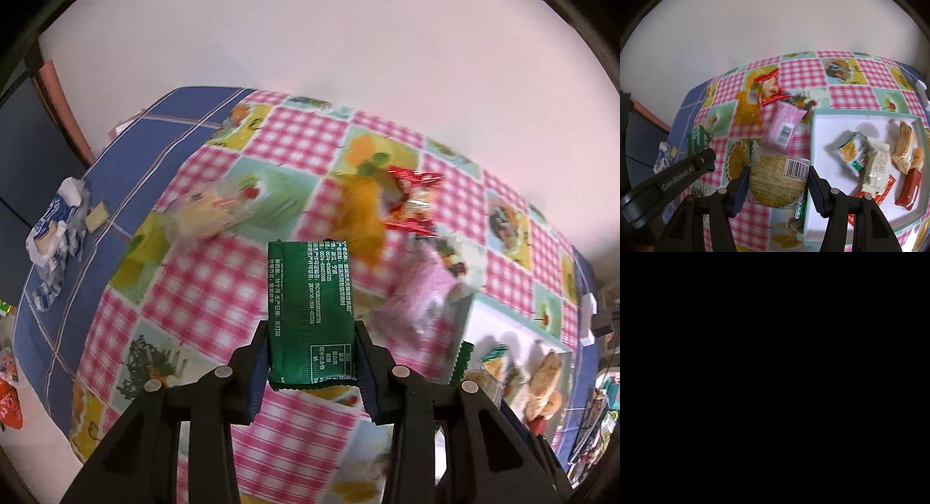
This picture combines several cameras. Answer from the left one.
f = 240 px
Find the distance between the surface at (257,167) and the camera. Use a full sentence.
From the viewpoint of this photo, the surface at (257,167) is 29.2 cm away.
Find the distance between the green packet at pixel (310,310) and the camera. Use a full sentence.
From the viewpoint of this photo, the green packet at pixel (310,310) is 10.9 cm away.
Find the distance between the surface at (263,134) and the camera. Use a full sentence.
From the viewpoint of this photo, the surface at (263,134) is 31.5 cm away.
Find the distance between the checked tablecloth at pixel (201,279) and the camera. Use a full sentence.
From the viewpoint of this photo, the checked tablecloth at pixel (201,279) is 23.1 cm away.
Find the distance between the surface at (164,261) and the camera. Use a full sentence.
From the viewpoint of this photo, the surface at (164,261) is 23.5 cm away.
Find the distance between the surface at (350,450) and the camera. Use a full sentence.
From the viewpoint of this photo, the surface at (350,450) is 17.7 cm away.
